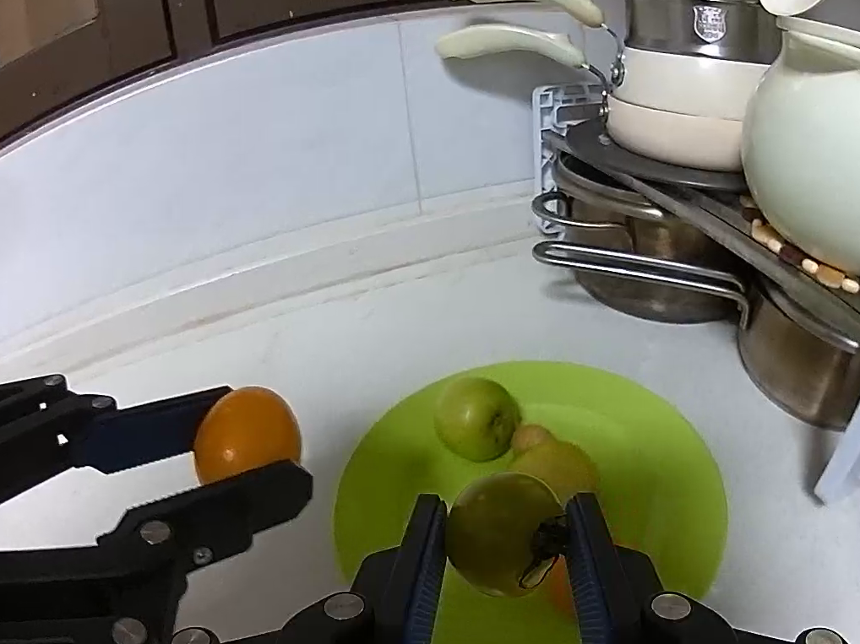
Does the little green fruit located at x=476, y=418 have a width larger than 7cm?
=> no
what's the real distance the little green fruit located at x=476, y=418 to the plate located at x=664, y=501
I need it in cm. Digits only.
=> 11.7
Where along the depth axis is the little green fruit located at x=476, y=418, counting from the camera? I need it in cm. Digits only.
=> 29.4
